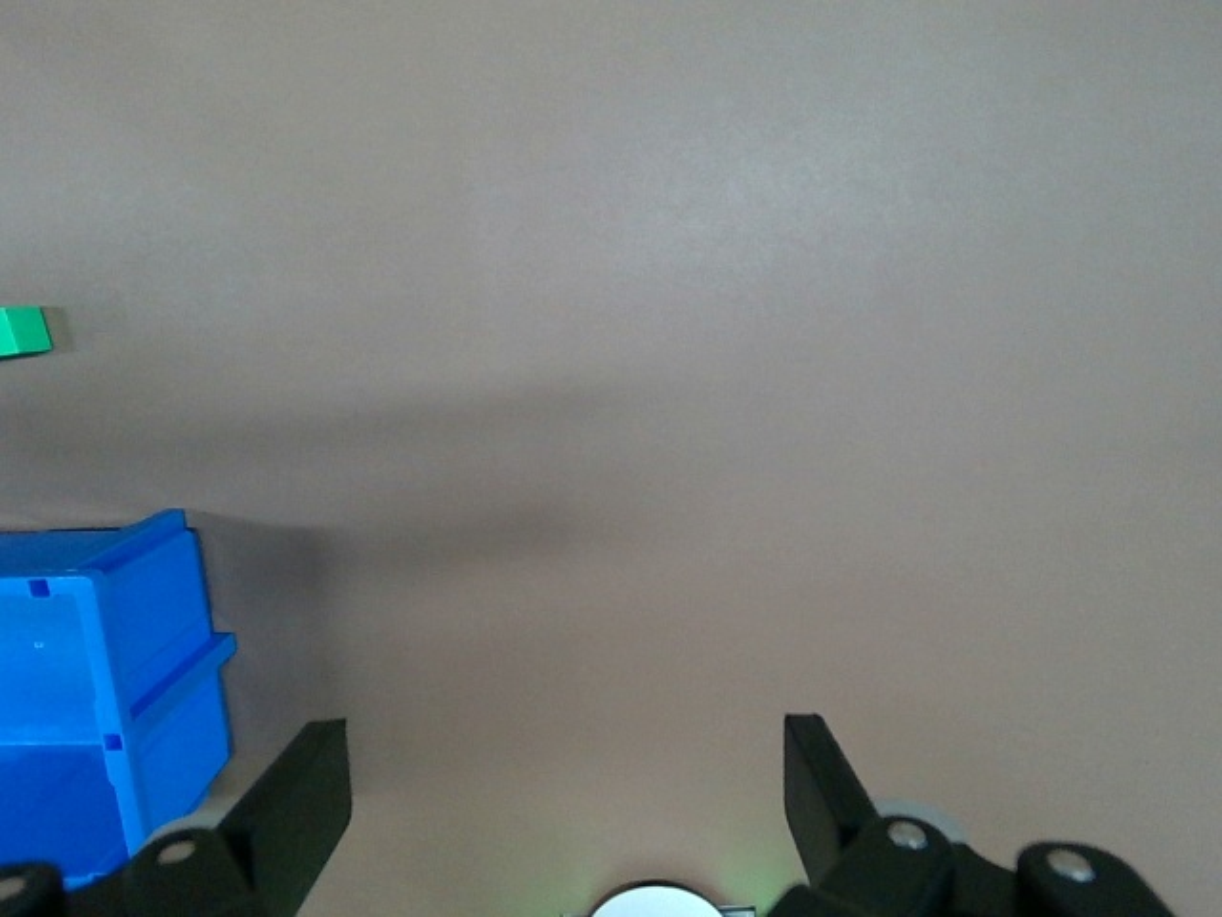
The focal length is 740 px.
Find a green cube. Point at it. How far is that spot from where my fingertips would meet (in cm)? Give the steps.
Where the fingertips would meet: at (567, 730), depth ≈ 16.4 cm
Green cube: at (23, 325), depth ≈ 56.5 cm
Forward = object depth - fingertip depth = 56.5 - 16.4 = 40.1 cm
Right of the fingertips ≈ -44.6 cm
Down from the fingertips ≈ -16.5 cm
Straight-line distance = √(forward² + right² + down²) = √(40.1² + (-44.6)² + (-16.5)²) = 62.2 cm
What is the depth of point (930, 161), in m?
0.540
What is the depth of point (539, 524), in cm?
61.7
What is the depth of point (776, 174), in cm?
54.6
